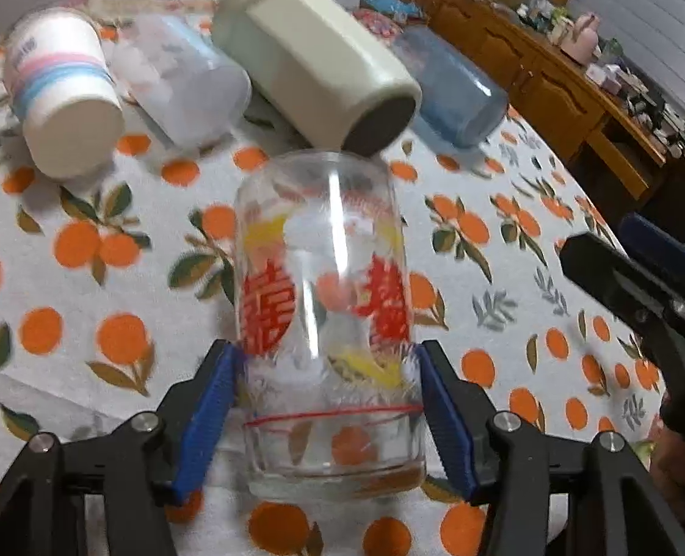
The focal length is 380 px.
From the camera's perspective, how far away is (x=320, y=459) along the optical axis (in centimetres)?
8.5

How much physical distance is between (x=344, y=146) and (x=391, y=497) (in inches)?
6.64

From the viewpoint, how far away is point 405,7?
1588mm

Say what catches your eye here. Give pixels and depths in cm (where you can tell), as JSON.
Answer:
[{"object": "clear glass cup", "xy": [326, 329]}, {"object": "orange-print tablecloth", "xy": [45, 286], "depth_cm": 12.1}]

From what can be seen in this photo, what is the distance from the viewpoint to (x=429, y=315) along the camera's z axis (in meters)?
0.181

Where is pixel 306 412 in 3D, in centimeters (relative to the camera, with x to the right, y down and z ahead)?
(-0.9, 3.3, 8.9)

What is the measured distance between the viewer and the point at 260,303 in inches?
3.96

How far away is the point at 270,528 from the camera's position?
107 millimetres

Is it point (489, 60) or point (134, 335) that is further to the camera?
point (489, 60)

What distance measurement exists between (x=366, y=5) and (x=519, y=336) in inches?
79.58

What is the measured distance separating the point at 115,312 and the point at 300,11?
186mm

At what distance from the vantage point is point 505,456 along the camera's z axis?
0.069 m

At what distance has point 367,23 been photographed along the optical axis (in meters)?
1.140

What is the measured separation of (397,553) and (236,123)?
24.2cm

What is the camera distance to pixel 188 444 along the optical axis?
0.072 m

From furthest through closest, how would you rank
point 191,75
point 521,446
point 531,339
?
point 531,339
point 191,75
point 521,446

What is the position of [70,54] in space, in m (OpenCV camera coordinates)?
(-0.134, -0.108, 0.123)

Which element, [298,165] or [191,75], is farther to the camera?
[191,75]
